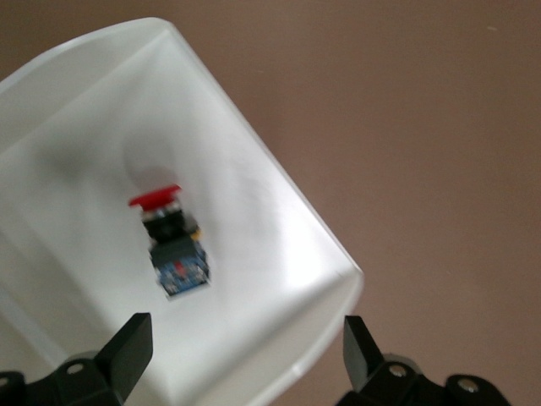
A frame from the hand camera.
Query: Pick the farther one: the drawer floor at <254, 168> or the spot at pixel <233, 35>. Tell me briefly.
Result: That would be the spot at pixel <233, 35>.
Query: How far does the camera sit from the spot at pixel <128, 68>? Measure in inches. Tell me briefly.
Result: Maybe 10.6 in.
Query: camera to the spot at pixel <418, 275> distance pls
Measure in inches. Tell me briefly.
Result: I'd estimate 17.4 in.
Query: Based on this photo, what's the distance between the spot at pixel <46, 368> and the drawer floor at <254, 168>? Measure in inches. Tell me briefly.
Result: roughly 9.4 in
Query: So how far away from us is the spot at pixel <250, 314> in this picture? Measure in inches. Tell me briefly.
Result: It's about 11.7 in away.
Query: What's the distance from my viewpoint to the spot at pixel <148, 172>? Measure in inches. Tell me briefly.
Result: The depth is 11.1 in.
